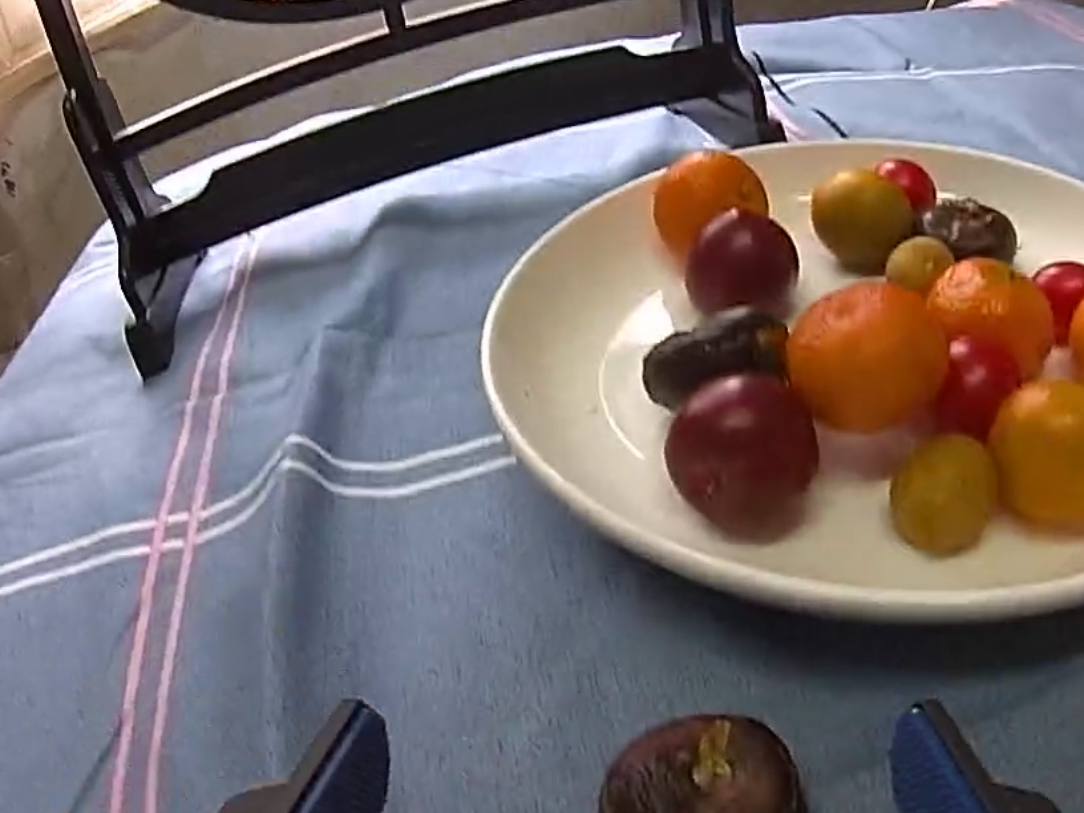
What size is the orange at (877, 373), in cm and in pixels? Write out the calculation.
True size ≈ 3.9 cm
Opposite edges: (825, 296), (909, 419)
Size in the image = √((909 - 825)² + (419 - 296)²) = 149 px
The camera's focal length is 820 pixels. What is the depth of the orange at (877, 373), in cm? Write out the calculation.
Distance from the camera = focal length × true size / size in the image = 820 × 3.9 / 149 = 21.5 cm
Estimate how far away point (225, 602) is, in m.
0.227
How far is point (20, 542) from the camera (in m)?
0.259
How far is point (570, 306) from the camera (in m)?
0.286
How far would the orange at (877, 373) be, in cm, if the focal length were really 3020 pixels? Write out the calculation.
Distance from the camera = focal length × true size / size in the image = 3020 × 3.9 / 149 = 79.0 cm
